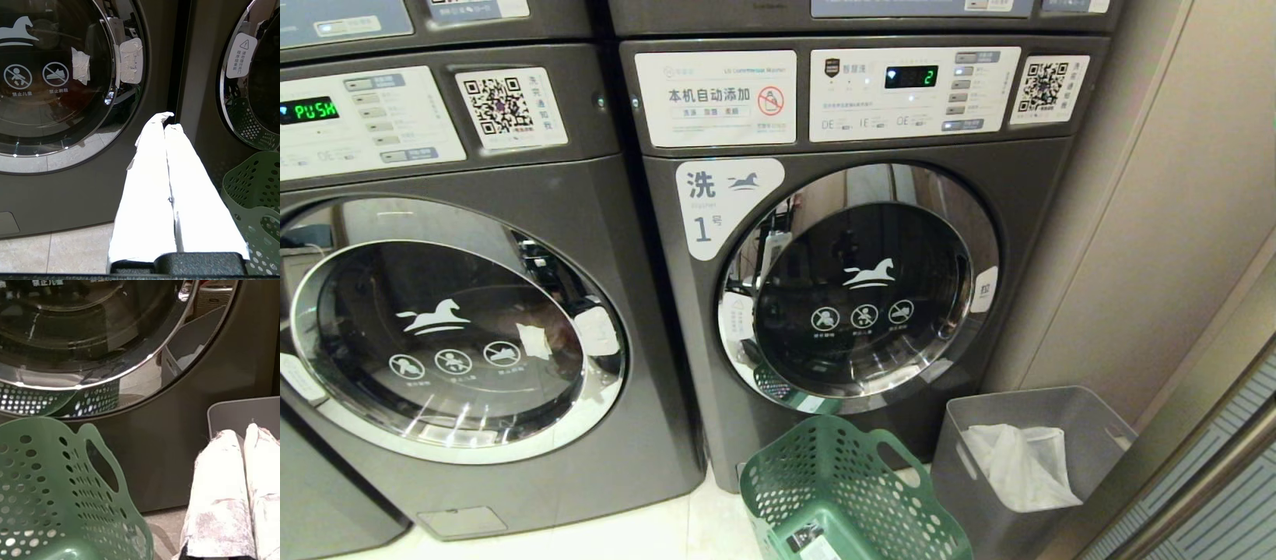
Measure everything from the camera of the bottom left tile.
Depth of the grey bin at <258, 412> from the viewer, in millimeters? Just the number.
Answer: 729
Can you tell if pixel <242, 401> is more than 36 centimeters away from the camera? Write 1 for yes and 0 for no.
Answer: 1
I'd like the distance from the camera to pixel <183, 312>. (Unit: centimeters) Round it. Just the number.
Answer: 65
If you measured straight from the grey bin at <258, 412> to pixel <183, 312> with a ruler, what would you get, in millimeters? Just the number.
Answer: 216
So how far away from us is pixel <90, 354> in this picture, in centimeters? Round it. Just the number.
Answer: 69
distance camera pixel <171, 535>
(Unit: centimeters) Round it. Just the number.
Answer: 88
